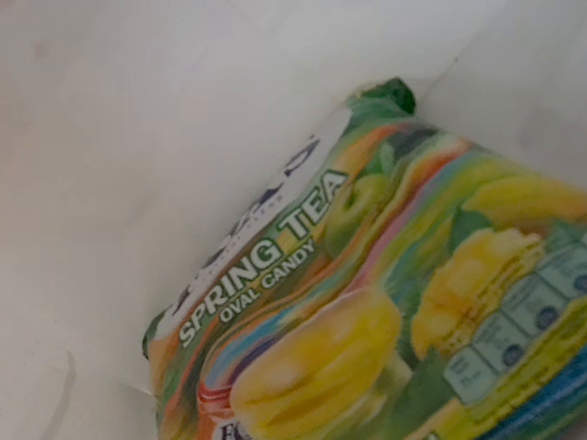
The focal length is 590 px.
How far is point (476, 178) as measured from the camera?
0.196 m

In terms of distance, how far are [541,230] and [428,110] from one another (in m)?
0.067

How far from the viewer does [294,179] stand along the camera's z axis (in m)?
0.231

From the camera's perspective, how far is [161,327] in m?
0.243

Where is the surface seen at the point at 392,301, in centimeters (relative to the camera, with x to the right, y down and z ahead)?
(2.7, 2.4, 19.0)

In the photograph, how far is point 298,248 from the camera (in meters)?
0.219

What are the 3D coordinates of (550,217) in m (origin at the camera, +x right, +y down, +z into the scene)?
(0.060, 0.002, 0.181)

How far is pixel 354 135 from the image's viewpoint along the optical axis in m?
0.225

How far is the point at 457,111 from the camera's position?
22.8 centimetres

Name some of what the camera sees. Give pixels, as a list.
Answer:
- green-yellow snack (417,375)

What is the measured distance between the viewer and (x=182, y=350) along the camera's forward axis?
0.229 metres

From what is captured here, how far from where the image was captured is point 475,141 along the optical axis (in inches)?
8.64
